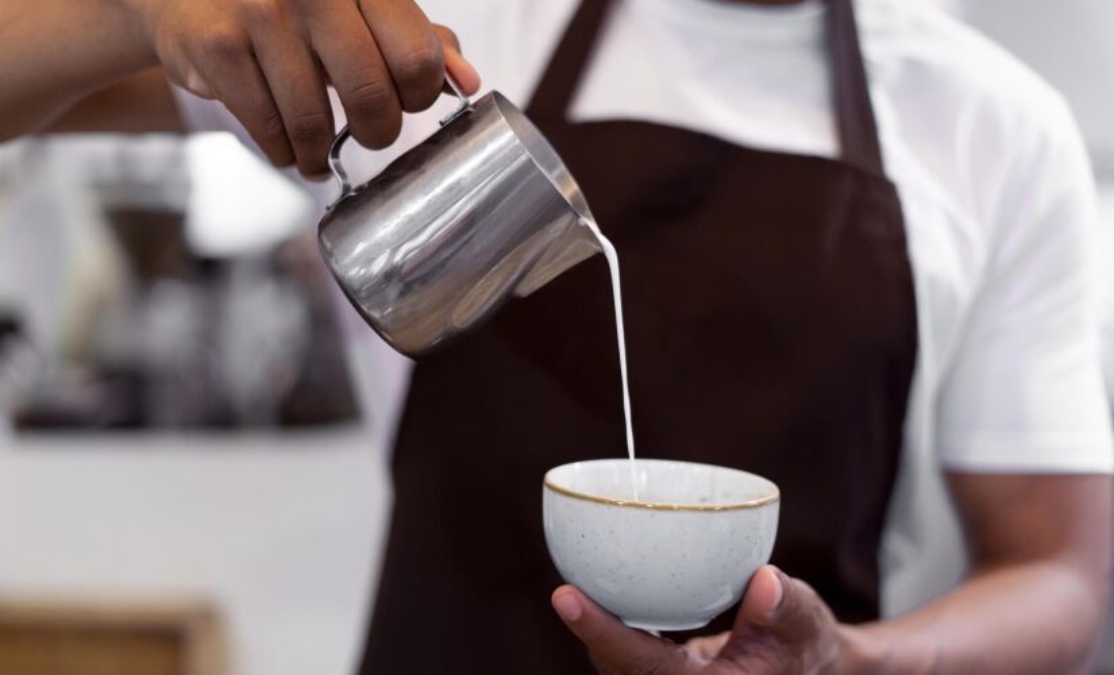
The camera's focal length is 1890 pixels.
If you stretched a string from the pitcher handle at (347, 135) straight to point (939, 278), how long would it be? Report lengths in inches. The distance is about 16.6 in.
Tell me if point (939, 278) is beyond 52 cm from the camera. yep
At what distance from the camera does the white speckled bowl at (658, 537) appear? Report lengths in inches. Maybe 32.2 in.
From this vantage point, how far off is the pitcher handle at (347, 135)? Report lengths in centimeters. The depth is 86.7 cm.
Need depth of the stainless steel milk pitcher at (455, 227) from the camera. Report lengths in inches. That's 34.5 in.
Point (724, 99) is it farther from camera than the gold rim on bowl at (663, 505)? yep
